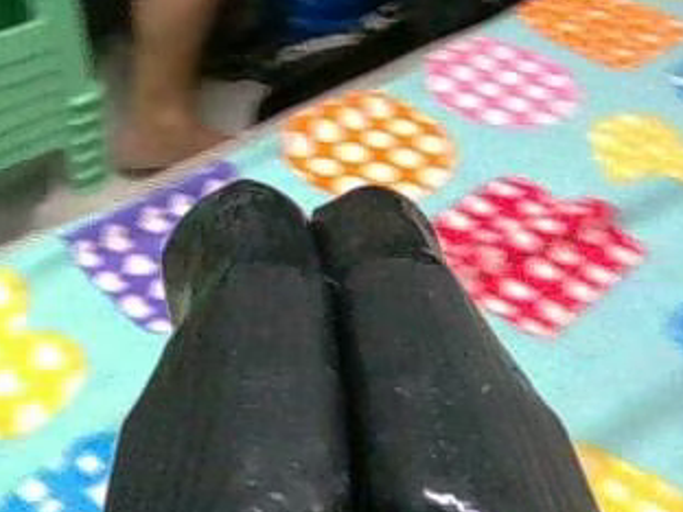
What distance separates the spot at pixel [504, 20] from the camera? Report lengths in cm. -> I'd say 86.3 centimetres.
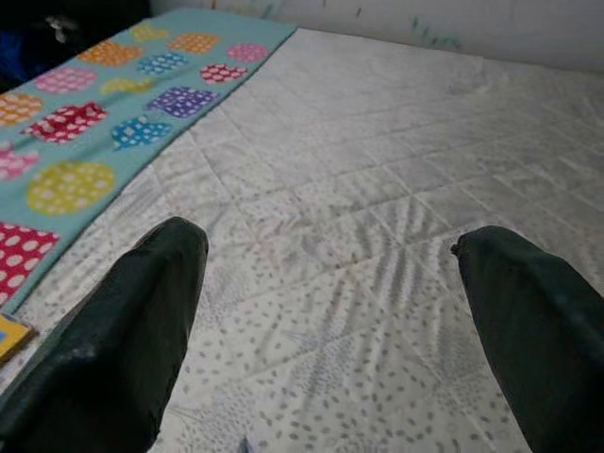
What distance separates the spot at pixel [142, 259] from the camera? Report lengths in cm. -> I'd say 7.3 centimetres.
